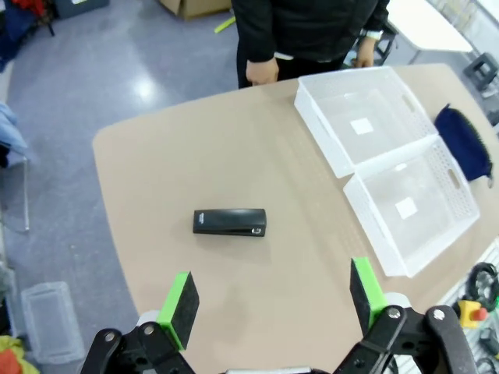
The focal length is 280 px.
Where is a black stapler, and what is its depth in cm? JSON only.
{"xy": [230, 221], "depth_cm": 42.3}
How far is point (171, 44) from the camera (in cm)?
183.2
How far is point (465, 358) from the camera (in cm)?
5.6
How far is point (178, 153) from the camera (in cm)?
50.7
